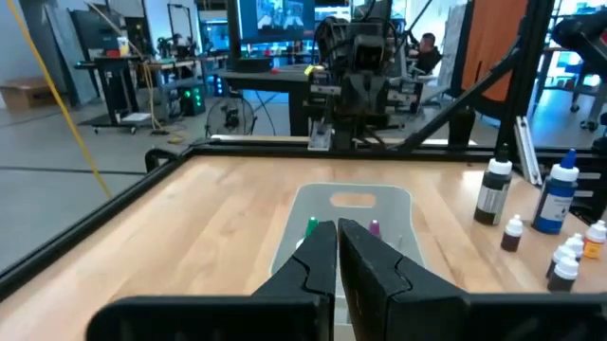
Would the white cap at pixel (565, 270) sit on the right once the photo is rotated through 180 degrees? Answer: no
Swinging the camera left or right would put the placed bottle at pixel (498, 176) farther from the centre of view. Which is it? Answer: left
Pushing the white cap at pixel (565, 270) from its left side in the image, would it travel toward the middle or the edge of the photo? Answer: the edge
